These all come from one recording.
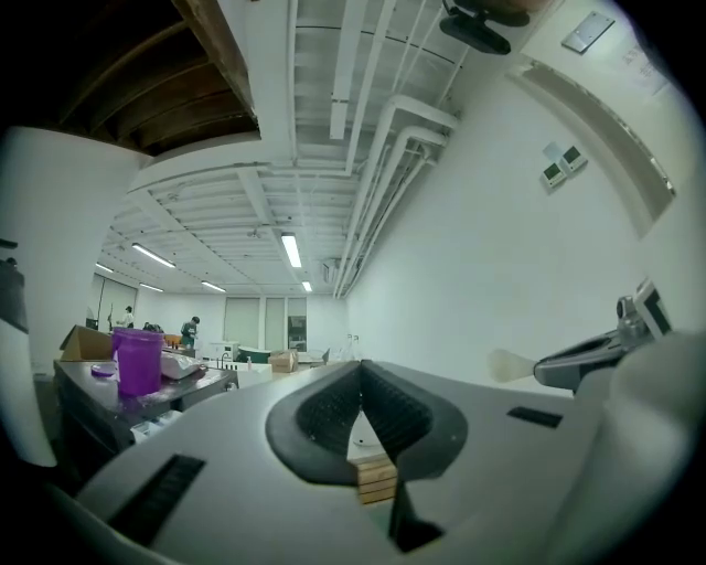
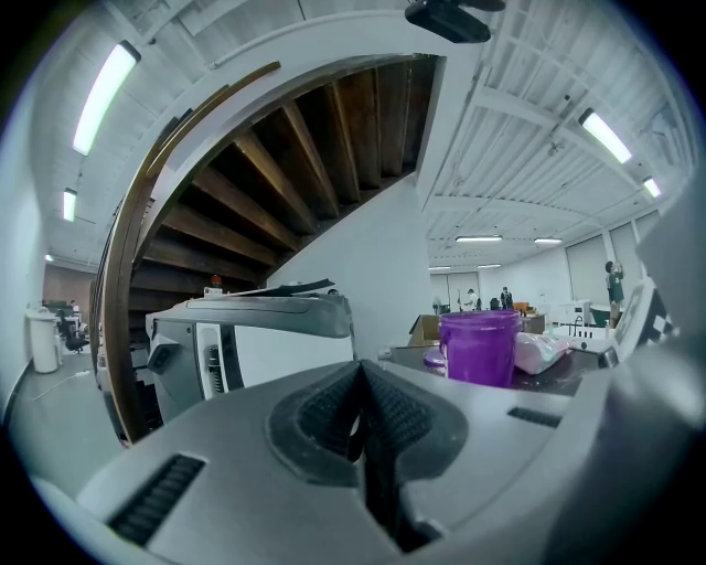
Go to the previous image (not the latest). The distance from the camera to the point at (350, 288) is 4.55 m.
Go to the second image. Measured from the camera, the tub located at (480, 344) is 0.23 m away.
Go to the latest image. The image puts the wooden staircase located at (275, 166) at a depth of 0.85 m.
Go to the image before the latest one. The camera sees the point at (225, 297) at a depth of 4.24 m.
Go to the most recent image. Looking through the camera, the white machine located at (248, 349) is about 0.31 m away.
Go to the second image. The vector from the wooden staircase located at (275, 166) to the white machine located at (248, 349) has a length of 1.06 m.
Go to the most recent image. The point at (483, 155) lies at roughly 1.37 m from the camera.
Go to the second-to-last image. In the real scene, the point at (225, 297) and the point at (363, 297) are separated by 4.18 m, point to point.
